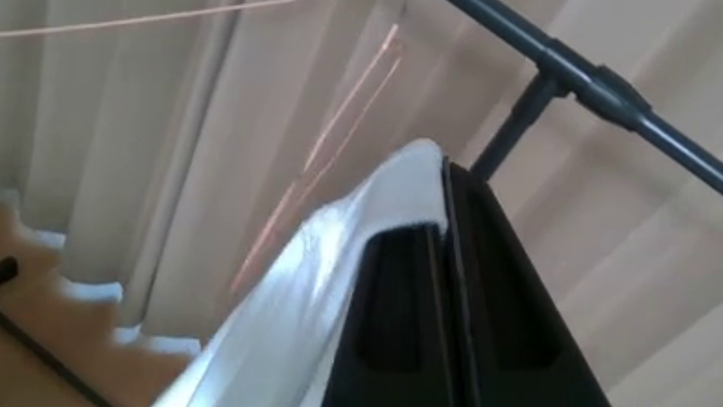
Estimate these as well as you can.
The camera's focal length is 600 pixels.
Measured from the camera, the surface at x=39, y=162 is 1419 millimeters away.
Comparing how far the surface at x=366, y=135 and the surface at x=201, y=291 are from the camera, the farther is the surface at x=201, y=291.
Checking the surface at x=21, y=319 against the surface at x=211, y=174, the farther from the camera turns out to be the surface at x=21, y=319.
In the comparison between the surface at x=712, y=249 and the surface at x=172, y=159, the closer to the camera is the surface at x=712, y=249.
As the crow flies, the surface at x=211, y=174 to the surface at x=366, y=135 is 326 millimeters.
The distance from the surface at x=201, y=291 to the surface at x=21, y=319 is 427 millimeters.
